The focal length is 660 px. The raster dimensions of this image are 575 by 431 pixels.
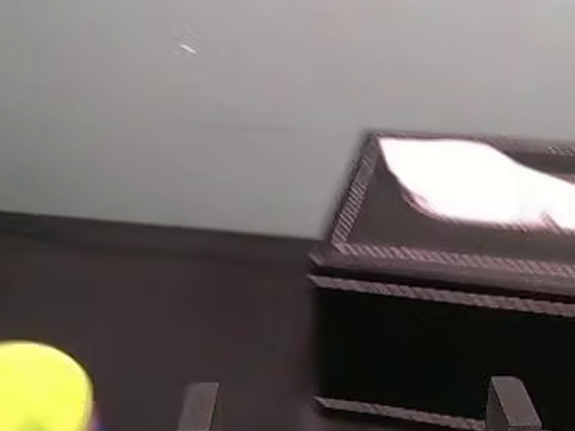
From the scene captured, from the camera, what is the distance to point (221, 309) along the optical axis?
1.301ft

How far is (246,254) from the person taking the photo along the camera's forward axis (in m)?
0.440

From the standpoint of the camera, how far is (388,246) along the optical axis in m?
0.276

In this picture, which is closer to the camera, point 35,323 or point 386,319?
point 386,319

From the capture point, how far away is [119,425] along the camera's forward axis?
32.9cm

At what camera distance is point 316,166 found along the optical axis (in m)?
0.714

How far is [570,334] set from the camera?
254 mm

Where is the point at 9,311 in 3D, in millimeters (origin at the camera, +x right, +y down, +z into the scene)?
(-170, 59, 410)

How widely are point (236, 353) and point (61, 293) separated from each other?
12.9 cm

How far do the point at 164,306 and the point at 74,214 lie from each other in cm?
49.4

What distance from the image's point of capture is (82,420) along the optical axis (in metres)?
0.202

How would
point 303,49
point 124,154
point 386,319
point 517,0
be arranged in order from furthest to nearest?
1. point 124,154
2. point 303,49
3. point 517,0
4. point 386,319

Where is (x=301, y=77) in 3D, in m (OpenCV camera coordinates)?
(0.015, -0.140, 0.665)

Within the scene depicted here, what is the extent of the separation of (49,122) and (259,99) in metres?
0.270

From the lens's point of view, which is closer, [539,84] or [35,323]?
[35,323]

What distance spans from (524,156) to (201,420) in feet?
0.771

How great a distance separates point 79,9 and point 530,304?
1.959 feet

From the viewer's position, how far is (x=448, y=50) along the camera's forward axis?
608 mm

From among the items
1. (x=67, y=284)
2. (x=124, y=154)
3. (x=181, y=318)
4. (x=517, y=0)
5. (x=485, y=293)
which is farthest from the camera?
(x=124, y=154)

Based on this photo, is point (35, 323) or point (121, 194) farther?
point (121, 194)

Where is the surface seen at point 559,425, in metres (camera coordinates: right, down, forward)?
(0.118, 0.091, 0.282)

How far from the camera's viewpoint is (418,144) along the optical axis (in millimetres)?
313

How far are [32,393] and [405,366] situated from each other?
15.1 cm
